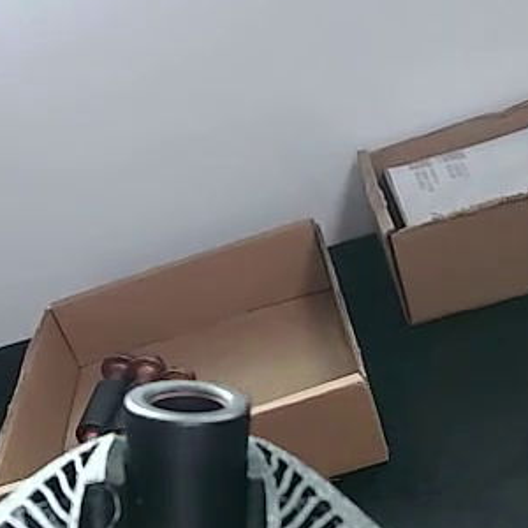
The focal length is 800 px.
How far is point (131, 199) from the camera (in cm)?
46.8
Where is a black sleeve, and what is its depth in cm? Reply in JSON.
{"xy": [180, 506], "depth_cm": 11.6}
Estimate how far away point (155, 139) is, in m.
0.449
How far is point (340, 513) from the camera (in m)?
0.107
